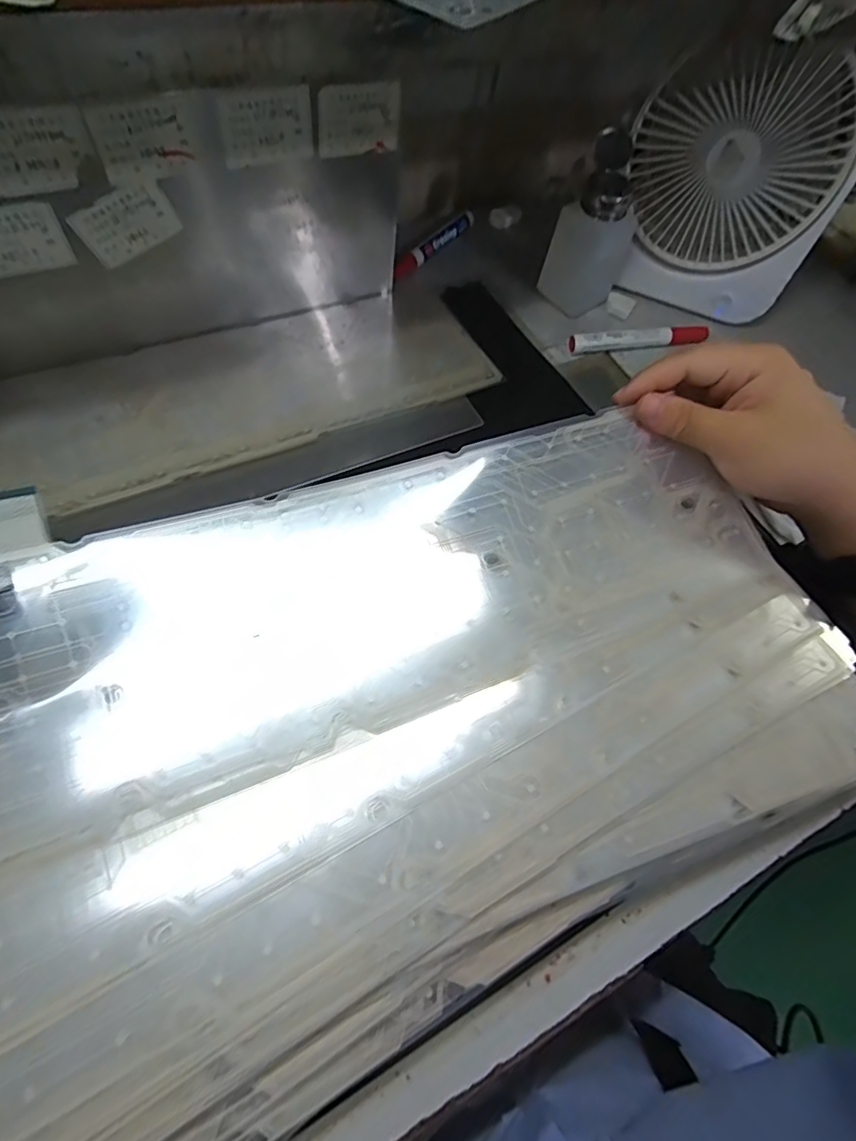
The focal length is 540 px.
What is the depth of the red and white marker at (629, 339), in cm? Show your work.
Opposite edges: (567, 345), (710, 332)
Real span across the line of sight: about 13.0 cm
Span in the image = sqrt((710 - 567)^2 + (345 - 332)^2) = 144 px
Depth = focal length * real span / span in the image = 540 * 13.0 / 144 = 48.8 cm
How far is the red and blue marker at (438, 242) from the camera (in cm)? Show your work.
Opposite edges: (393, 275), (472, 214)
Real span across the line of sight: about 9.6 cm
Span in the image = sqrt((472 - 393)^2 + (275 - 214)^2) = 100 px
Depth = focal length * real span / span in the image = 540 * 9.6 / 100 = 51.8 cm
